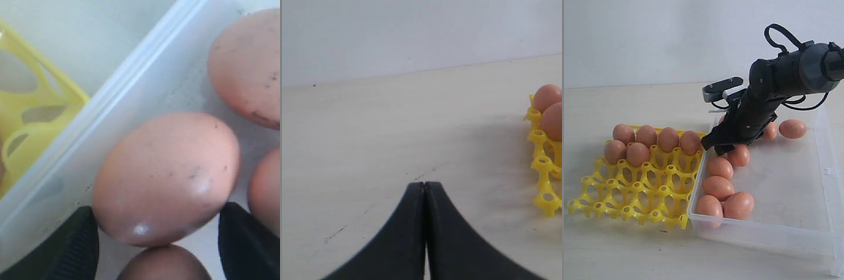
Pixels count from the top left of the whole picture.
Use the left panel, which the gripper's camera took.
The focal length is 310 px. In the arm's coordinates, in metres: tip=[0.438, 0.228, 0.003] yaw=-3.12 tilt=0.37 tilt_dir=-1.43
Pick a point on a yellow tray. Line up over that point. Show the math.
Yellow tray: at (53, 95)
Going straight down, the gripper lands at: (157, 228)
Error right in the picture ~ -0.046 m
Error up in the picture ~ 0.052 m
Picture right, in the arm's axes = (cos(yaw), sin(yaw)) = (cos(-3.12), sin(-3.12)) = (-1.000, -0.022)
Picture up, in the arm's axes = (-sin(yaw), cos(yaw)) = (0.022, -1.000)
Move = error right * picture right + error up * picture up = -0.046 * (-1.000, -0.022) + 0.052 * (0.022, -1.000) = (0.047, -0.051) m
Goal = tip + move = (0.438, 0.228) + (0.047, -0.051) = (0.485, 0.177) m
Length of the move = sqrt(0.047**2 + (-0.051)**2) = 0.069 m
Lined up to begin with (within 0.02 m)? 0.069 >= 0.02, so no
